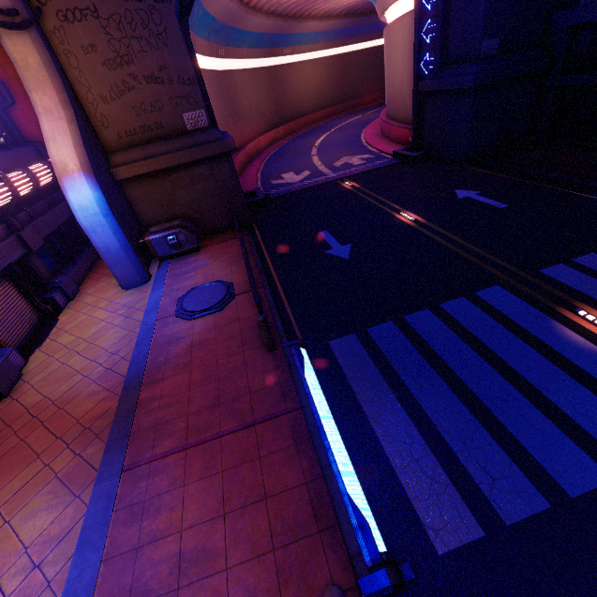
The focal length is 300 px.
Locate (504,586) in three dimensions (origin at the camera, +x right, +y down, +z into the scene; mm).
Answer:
(2588, 3611, 3764)

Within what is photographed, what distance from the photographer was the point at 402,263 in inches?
396

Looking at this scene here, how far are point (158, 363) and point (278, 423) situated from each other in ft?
13.4

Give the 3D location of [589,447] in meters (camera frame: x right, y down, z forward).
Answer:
(4.65, 2.38, 4.78)

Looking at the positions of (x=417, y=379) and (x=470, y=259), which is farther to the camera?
(x=470, y=259)

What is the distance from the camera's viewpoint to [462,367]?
6398 mm

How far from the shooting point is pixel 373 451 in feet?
17.7

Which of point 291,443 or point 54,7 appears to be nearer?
point 291,443

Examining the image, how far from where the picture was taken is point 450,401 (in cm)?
585

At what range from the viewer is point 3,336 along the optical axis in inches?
374

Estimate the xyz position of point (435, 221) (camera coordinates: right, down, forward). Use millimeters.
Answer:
(5506, -3089, 12049)

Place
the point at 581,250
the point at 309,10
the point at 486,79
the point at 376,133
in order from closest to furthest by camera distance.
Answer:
the point at 581,250 → the point at 486,79 → the point at 376,133 → the point at 309,10

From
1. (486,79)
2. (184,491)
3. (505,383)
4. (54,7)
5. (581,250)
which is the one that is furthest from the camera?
(486,79)

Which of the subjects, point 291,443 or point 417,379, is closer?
point 291,443

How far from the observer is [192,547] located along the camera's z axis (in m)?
4.58

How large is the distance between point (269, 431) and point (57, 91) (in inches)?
502

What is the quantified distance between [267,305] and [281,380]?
2996 millimetres

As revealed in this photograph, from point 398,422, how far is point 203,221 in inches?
506

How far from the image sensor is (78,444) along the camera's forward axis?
21.4 ft

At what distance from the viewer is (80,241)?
15602mm

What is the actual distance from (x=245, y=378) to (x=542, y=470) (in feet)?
18.6

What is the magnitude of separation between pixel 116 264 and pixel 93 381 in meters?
5.12

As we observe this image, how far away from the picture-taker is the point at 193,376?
7496 mm
